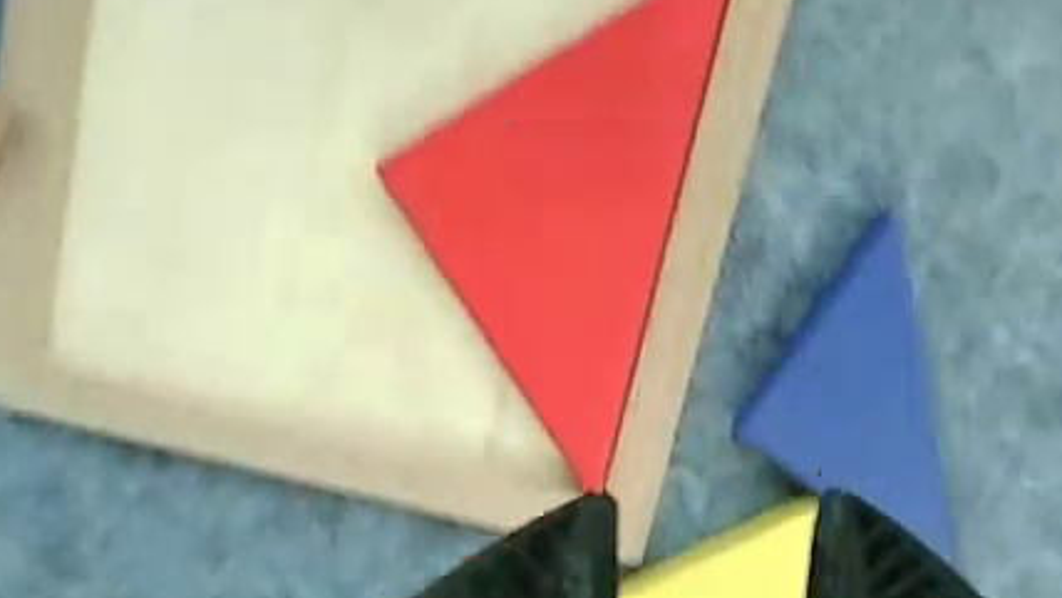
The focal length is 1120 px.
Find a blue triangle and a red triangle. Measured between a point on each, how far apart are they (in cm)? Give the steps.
Blue triangle: at (842, 415), depth ~ 18.5 cm
Red triangle: at (539, 199), depth ~ 18.2 cm
Gap across the image ~ 6.1 cm
Depth gap = 18.5 - 18.2 = 0.3 cm
Distance = sqrt(gap across the image**2 + depth gap**2) = sqrt(6.1**2 + 0.3**2) = 6.1 cm
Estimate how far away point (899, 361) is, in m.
0.184
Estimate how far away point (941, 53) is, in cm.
18.4
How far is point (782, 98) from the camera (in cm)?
18.6
